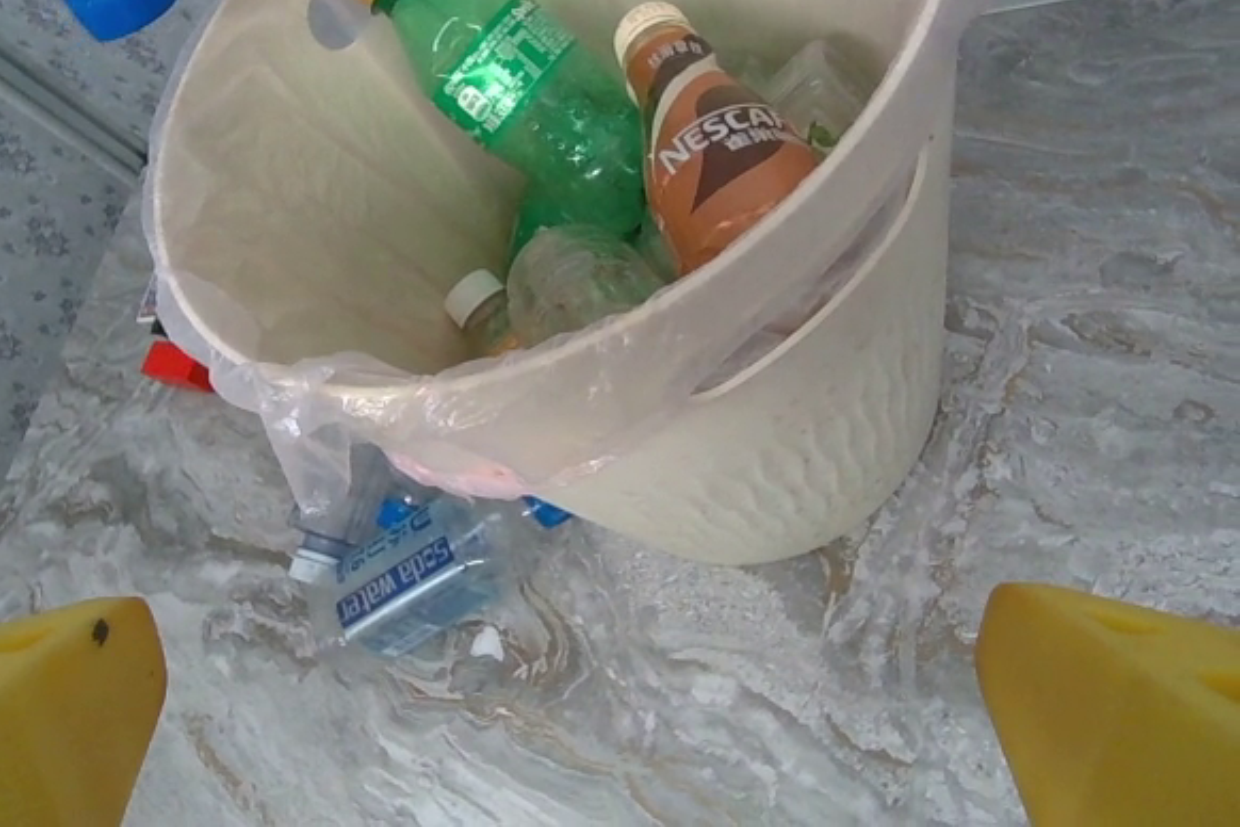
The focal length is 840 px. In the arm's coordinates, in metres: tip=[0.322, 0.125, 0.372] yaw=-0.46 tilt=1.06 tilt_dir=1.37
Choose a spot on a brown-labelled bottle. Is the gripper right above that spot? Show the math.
Brown-labelled bottle: pixel (719, 146)
Going straight down, the gripper lands at: (905, 777)
Offset right in the image ≈ 0.006 m (as if seen from straight overhead; perspective puts the point's pixel left of the landing spot)
Offset up in the image ≈ 0.169 m
Image right, in the arm's axes = (cos(yaw), sin(yaw)) = (cos(-0.46), sin(-0.46)) = (0.896, -0.444)
Image up, in the arm's axes = (-sin(yaw), cos(yaw)) = (0.444, 0.896)
Move = offset right × image right + offset up × image up = 0.006 × (0.896, -0.444) + 0.169 × (0.444, 0.896) = (0.080, 0.149) m
Goal = tip + move = (0.322, 0.125) + (0.080, 0.149) = (0.402, 0.274) m
Distance to move = √(0.080² + 0.149²) = 0.169 m
Lined up (within 0.02 m)? 0.169 ≥ 0.02, so no
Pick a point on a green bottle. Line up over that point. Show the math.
Green bottle: pixel (516, 92)
Going straight down, the gripper lands at: (905, 777)
Offset right in the image ≈ -0.071 m
Offset up in the image ≈ 0.233 m
Image right, in the arm's axes = (cos(yaw), sin(yaw)) = (cos(-0.46), sin(-0.46)) = (0.896, -0.444)
Image up, in the arm's axes = (-sin(yaw), cos(yaw)) = (0.444, 0.896)
Move = offset right × image right + offset up × image up = -0.071 × (0.896, -0.444) + 0.233 × (0.444, 0.896) = (0.040, 0.240) m
Goal = tip + move = (0.322, 0.125) + (0.040, 0.240) = (0.362, 0.365) m
Distance to move = √(0.040² + 0.240²) = 0.243 m
Lined up already (within 0.02 m)? 0.243 ≥ 0.02, so no
